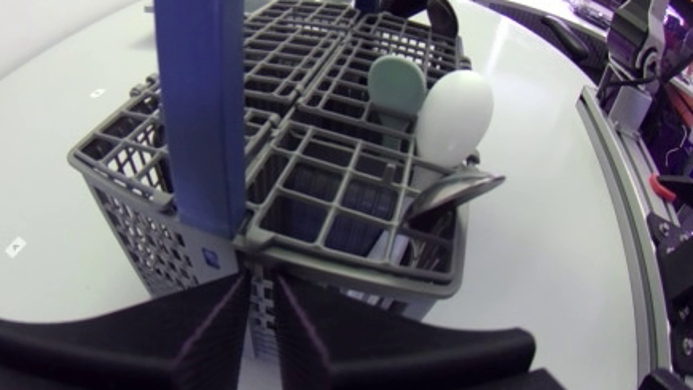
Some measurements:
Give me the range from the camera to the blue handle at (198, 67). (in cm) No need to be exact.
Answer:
7 cm
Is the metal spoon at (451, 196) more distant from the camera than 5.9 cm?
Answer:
yes
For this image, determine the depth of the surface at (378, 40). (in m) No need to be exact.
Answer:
0.21 m
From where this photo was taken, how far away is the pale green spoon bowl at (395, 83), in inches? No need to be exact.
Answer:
6 in
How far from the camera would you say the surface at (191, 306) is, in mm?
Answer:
66 mm
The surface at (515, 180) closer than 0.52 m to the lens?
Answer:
yes
